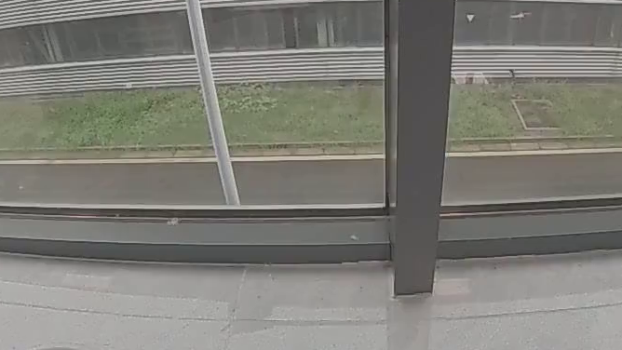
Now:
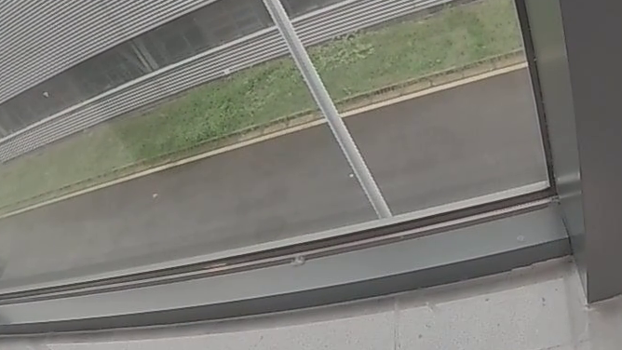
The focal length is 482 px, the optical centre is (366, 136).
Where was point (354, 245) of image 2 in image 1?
[213, 219]
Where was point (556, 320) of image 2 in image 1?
[367, 303]
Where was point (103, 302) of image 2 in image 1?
out of view
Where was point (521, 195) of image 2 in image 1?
[360, 209]
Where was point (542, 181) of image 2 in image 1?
[379, 203]
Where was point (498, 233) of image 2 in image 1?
[334, 231]
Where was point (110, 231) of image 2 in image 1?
[15, 159]
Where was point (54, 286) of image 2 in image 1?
out of view
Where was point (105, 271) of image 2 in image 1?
out of view
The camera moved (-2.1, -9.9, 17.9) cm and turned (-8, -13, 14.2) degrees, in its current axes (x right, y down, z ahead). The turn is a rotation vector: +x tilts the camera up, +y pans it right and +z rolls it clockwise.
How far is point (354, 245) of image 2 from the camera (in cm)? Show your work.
Match in image 1: (213, 219)
Lens distortion: small
With the camera's turn undone = (213, 219) rotated by (8, 13, -14.2) degrees = (343, 169)
Shift in y = 169 - 245 = -76 px
Pixels from centre = 169 - 136 = 33 px
Depth = (focal length * move down - pixels from centre * move ahead) / shift = (482 * (-9.9) - 33 * 17.9) / (-76) = (-4771.8 - 590.7) / (-76) = -5362.5 / (-76) = 70.6 cm
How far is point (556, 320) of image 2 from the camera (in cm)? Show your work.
Match in image 1: (367, 303)
Lens distortion: too large to triangulate
Estimated depth ≈ 56.3 cm
